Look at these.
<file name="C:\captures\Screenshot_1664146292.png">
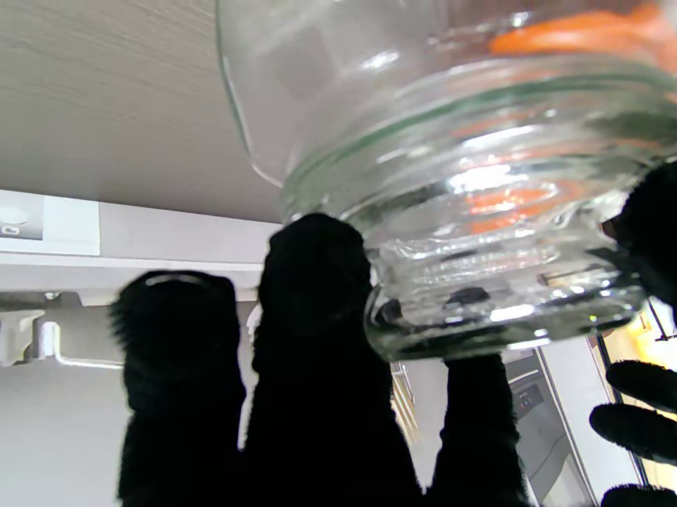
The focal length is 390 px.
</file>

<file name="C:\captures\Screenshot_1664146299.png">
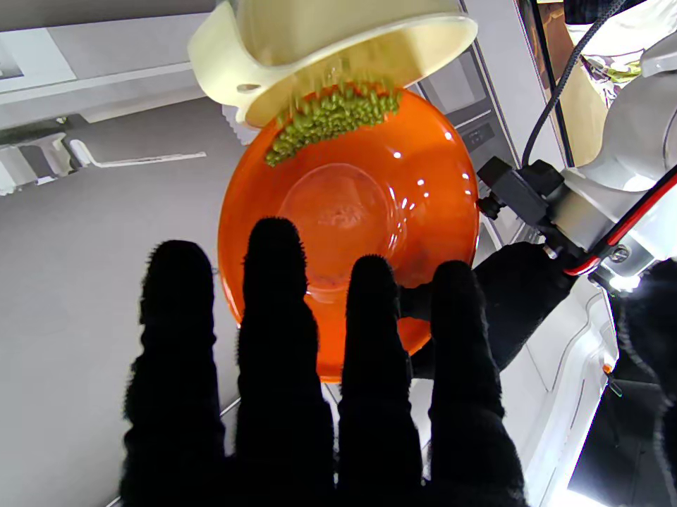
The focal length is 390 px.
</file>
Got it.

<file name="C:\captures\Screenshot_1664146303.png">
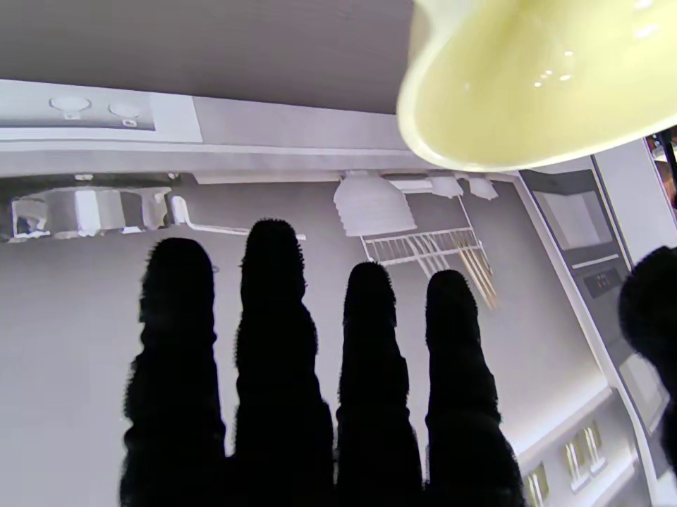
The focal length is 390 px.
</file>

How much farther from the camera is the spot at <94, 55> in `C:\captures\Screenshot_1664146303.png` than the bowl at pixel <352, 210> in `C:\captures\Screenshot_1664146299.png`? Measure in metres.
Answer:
0.067 meters
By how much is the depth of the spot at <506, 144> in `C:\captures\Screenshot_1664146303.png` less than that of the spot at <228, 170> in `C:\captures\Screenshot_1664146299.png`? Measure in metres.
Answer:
0.340 meters
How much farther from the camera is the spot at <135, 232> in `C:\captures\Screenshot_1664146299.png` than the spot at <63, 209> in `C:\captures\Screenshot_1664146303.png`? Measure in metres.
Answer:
0.096 meters
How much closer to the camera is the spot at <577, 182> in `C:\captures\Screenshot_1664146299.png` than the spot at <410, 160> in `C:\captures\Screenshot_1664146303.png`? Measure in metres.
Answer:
0.294 meters
